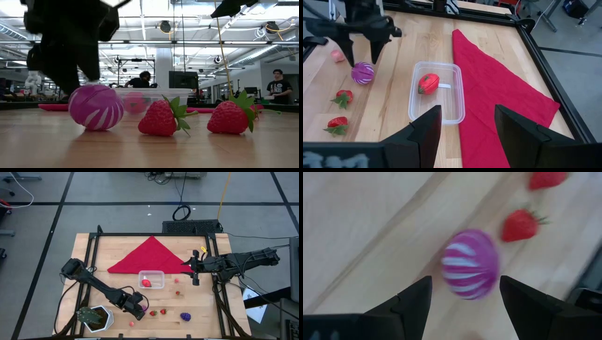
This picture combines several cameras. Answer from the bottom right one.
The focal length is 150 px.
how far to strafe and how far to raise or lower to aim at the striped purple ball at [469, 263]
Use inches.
0.0 right and 0.6 up
